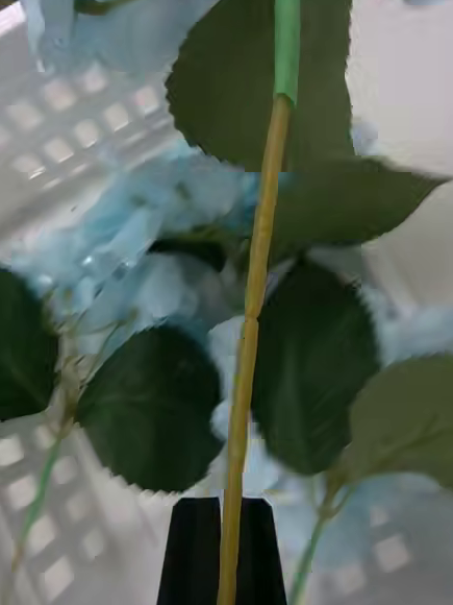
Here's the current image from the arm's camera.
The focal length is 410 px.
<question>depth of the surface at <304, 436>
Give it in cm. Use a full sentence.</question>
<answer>The depth of the surface at <304, 436> is 19.4 cm.</answer>
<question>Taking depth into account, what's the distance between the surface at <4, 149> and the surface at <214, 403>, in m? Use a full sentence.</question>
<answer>The distance separating the surface at <4, 149> and the surface at <214, 403> is roughly 0.218 m.</answer>
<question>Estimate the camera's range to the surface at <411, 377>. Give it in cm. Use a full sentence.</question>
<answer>Relative to the camera, the surface at <411, 377> sits at a depth of 16.3 cm.</answer>
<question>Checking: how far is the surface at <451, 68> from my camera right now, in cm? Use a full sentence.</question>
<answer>The surface at <451, 68> sits 31.4 cm from the camera.</answer>
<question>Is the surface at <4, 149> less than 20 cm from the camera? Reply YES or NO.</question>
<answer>NO</answer>
